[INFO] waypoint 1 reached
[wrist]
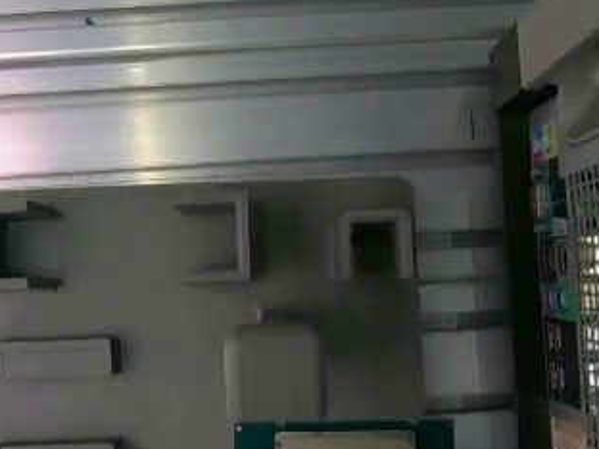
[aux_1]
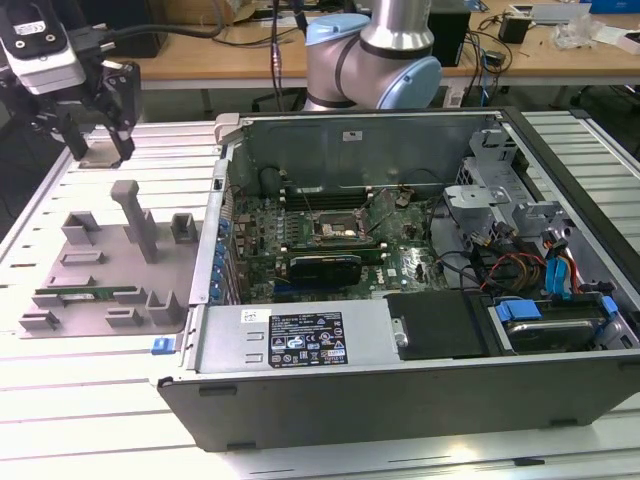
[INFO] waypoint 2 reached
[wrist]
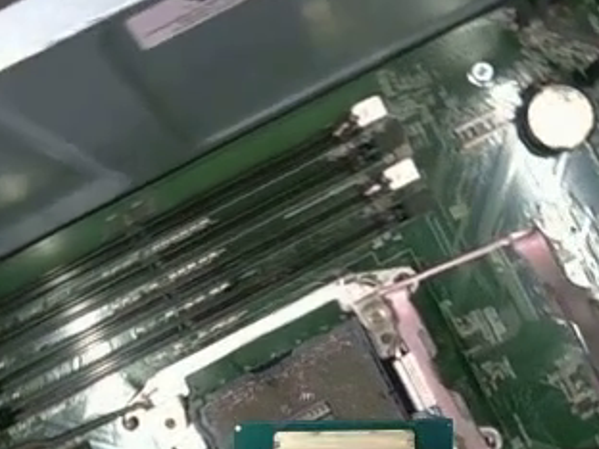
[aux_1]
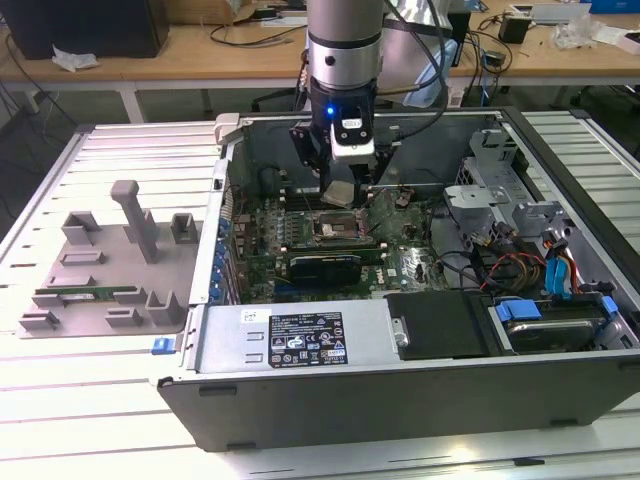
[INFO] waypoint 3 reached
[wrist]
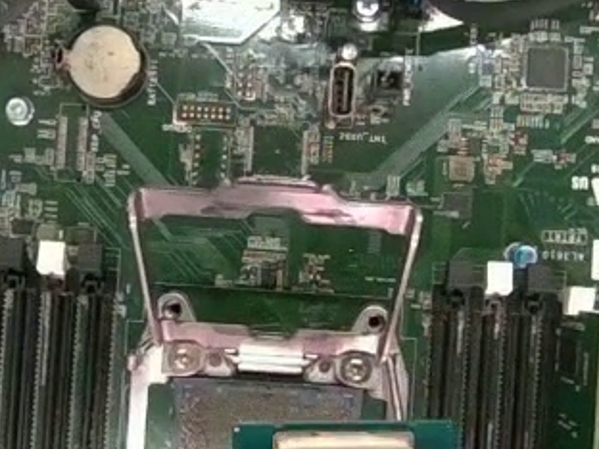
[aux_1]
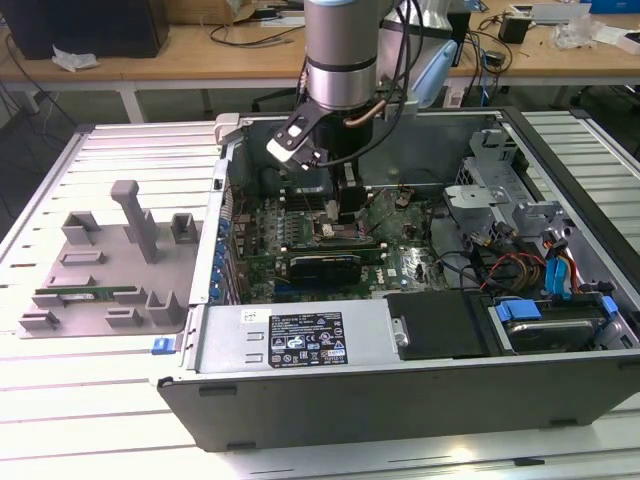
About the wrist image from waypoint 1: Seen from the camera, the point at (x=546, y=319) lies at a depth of 35 centimetres.
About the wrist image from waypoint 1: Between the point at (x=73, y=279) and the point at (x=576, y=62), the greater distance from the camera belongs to the point at (x=73, y=279).
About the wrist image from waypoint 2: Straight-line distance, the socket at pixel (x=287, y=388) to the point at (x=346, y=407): 2 centimetres.
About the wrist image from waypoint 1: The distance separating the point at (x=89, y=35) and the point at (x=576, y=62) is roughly 23 centimetres.
